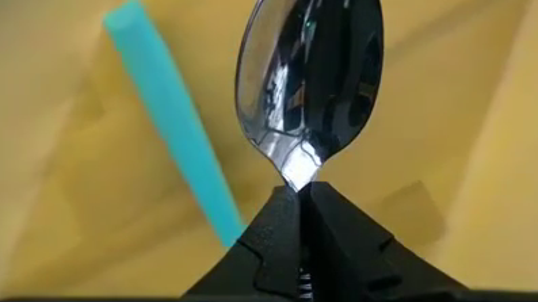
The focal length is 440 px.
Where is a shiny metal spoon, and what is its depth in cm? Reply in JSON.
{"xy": [309, 61], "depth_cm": 11.0}
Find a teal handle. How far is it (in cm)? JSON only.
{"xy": [174, 121], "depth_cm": 17.0}
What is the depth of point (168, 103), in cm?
17.1
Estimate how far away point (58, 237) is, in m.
0.193
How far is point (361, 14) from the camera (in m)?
0.112
